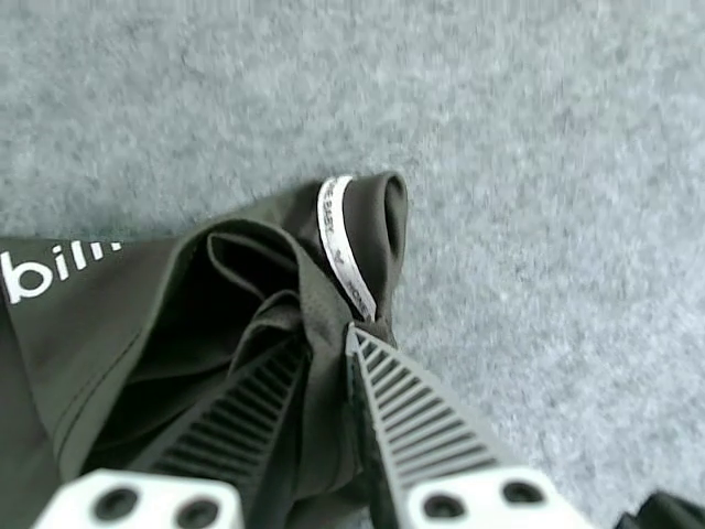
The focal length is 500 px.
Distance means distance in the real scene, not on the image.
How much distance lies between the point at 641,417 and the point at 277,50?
18.5 centimetres

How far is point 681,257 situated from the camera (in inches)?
7.53

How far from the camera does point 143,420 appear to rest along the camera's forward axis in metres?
0.145

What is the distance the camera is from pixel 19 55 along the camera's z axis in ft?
0.536

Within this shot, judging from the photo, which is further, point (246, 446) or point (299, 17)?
point (299, 17)

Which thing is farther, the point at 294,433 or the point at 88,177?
the point at 88,177

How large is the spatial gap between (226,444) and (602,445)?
0.149 meters

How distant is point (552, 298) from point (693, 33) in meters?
0.125

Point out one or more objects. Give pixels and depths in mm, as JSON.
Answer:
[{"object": "dark olive shirt", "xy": [132, 320], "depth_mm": 148}]

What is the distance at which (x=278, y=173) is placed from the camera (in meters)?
0.172

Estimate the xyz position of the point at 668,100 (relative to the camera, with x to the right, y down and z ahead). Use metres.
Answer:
(0.127, -0.062, 0.196)

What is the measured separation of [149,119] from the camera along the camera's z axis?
167 millimetres

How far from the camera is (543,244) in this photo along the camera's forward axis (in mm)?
183

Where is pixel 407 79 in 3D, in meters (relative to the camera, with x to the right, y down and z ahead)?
(0.023, -0.064, 0.180)

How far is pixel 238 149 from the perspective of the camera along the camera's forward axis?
0.561 ft

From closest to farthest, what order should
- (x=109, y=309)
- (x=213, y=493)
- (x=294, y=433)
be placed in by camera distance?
1. (x=213, y=493)
2. (x=294, y=433)
3. (x=109, y=309)

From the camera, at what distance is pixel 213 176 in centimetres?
16.9
